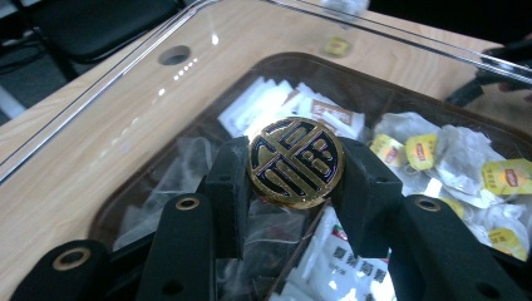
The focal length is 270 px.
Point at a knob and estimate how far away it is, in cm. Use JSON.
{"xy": [295, 162], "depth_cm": 9.2}
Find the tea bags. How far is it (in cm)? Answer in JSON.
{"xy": [441, 156], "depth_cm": 21.5}
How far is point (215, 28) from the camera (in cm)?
43.4
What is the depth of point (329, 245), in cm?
18.1
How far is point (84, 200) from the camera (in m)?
0.27
